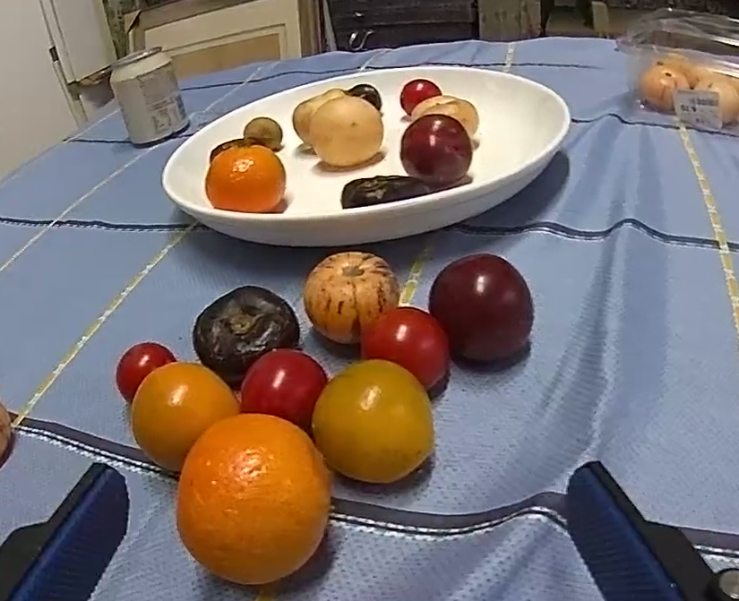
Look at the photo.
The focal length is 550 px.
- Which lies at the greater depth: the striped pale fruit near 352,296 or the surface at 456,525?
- Farther: the striped pale fruit near 352,296
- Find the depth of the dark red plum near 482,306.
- 19.1 centimetres from the camera.
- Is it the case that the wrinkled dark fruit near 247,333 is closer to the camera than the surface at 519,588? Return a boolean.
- False
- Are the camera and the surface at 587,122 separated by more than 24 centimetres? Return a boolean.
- True
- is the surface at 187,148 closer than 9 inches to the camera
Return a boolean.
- False
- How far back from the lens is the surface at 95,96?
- Its depth is about 145.7 centimetres.
